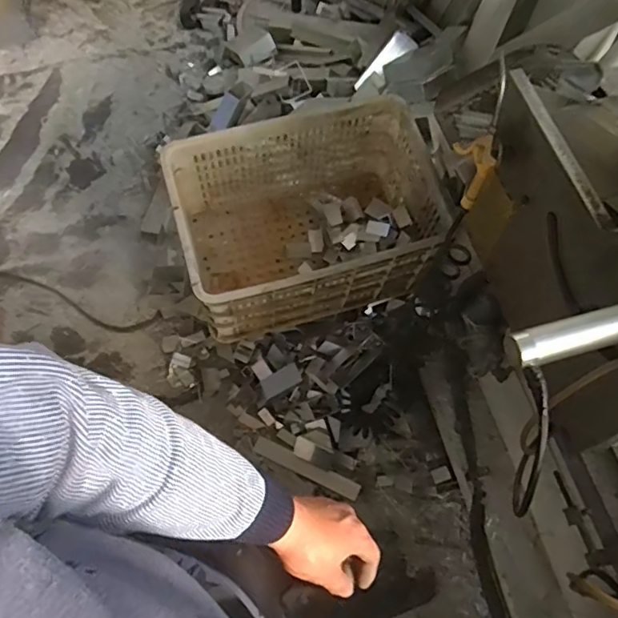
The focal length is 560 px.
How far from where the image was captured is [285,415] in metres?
1.328

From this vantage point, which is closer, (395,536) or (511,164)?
(511,164)

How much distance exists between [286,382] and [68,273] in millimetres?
692

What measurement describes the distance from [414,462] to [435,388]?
0.605 feet

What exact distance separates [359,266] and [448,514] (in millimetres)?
618

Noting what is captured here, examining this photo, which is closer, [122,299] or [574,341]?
[574,341]

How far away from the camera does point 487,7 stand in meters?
1.391

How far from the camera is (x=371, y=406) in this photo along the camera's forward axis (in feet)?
4.087

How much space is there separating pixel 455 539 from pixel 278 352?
0.573 metres

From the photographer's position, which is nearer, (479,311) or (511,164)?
(511,164)

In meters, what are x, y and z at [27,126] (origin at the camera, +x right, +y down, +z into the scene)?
(-0.845, -0.549, 1.674)

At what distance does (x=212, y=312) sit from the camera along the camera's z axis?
3.343 feet

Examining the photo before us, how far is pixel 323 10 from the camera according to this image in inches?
68.83

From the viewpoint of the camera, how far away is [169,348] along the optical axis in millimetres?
1440

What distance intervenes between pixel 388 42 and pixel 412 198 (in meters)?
0.579

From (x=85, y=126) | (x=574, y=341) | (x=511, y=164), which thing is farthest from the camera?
(x=85, y=126)

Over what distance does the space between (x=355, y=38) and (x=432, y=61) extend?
25.0cm

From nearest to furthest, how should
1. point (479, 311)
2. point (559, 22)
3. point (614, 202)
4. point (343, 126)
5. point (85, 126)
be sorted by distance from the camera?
point (614, 202), point (479, 311), point (343, 126), point (559, 22), point (85, 126)

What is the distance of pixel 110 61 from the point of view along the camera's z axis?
1.763 metres

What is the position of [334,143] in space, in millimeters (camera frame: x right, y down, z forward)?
(53, -348, 1174)

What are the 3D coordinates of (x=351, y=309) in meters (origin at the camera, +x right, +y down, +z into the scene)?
(0.094, 0.001, 1.244)

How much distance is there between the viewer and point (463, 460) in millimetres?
1179

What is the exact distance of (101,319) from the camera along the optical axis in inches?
57.20
